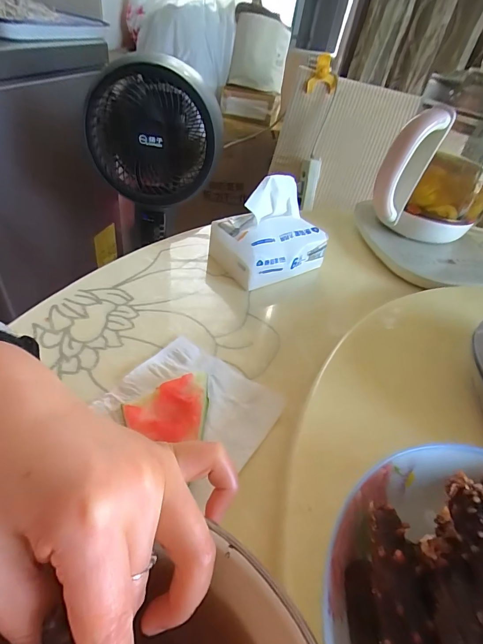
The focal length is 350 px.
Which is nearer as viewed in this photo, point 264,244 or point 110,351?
point 110,351

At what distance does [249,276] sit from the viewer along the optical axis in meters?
0.412

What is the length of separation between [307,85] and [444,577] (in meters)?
0.949

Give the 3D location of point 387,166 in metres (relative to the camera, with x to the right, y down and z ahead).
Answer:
(0.192, -0.204, 0.456)

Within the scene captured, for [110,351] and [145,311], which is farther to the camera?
[145,311]

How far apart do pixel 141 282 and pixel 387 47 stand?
1.152 meters

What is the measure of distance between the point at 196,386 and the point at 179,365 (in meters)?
0.044

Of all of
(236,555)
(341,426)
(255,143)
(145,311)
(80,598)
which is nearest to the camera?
(80,598)

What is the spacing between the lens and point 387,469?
0.662 feet

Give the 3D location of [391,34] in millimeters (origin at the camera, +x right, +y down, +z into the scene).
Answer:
(442, -846, 1021)

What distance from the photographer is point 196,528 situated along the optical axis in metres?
0.148

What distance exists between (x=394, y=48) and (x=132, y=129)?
886 millimetres

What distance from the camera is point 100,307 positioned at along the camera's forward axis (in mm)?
368

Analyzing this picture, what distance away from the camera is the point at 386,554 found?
15.9cm

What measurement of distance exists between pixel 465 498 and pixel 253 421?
16.8 cm

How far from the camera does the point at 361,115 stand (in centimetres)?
86.9

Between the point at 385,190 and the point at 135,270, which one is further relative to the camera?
the point at 385,190

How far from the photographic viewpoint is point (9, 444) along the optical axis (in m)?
0.137

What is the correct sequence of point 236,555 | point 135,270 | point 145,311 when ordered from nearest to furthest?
1. point 236,555
2. point 145,311
3. point 135,270

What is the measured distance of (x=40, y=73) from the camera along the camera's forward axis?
703 mm

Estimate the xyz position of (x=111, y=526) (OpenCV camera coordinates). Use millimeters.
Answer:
(-46, 73, 123)

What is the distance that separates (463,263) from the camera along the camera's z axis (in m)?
0.504
